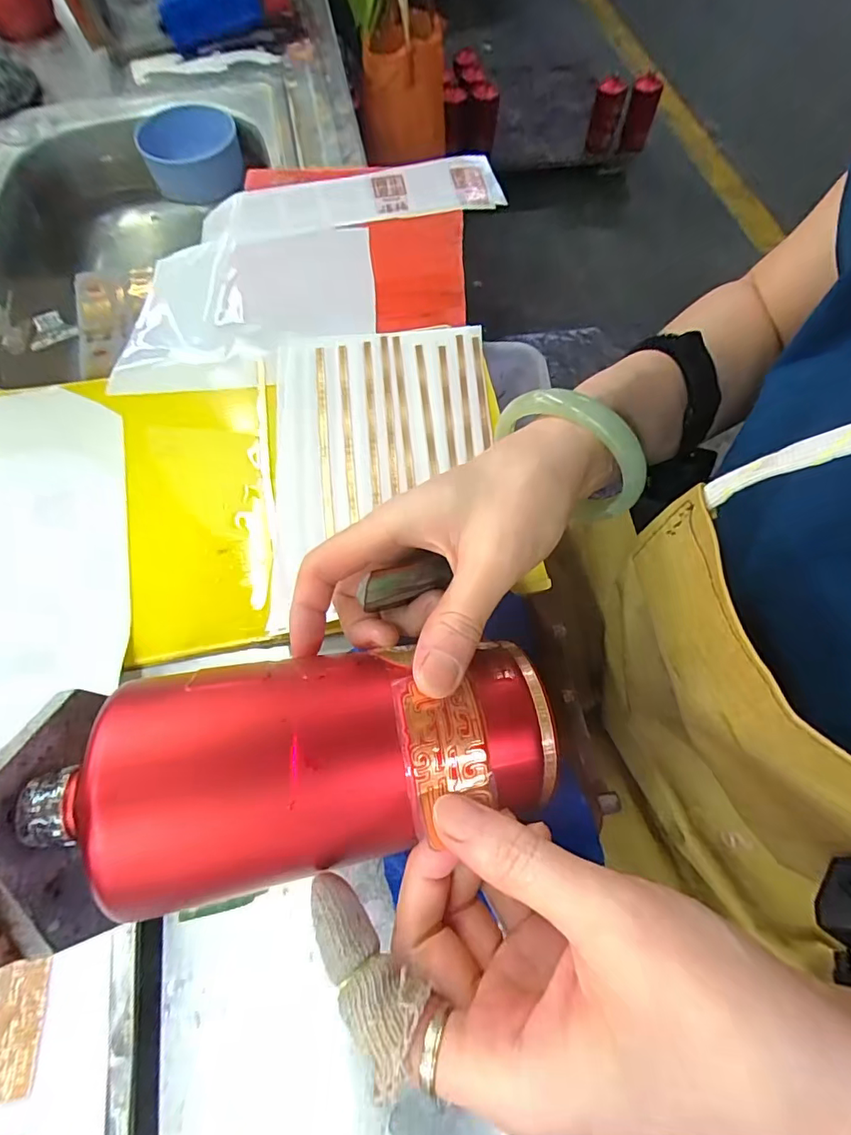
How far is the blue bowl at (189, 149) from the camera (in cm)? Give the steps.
Opposite edges: (139, 153), (243, 154)
Actual span ~ 12.2 cm
Span in pixels = sqrt((243 - 139)**2 + (154 - 153)**2) = 104 px
Focal length ~ 500 px
Depth = focal length * actual span / span in pixels = 500 * 12.2 / 104 = 58.7 cm
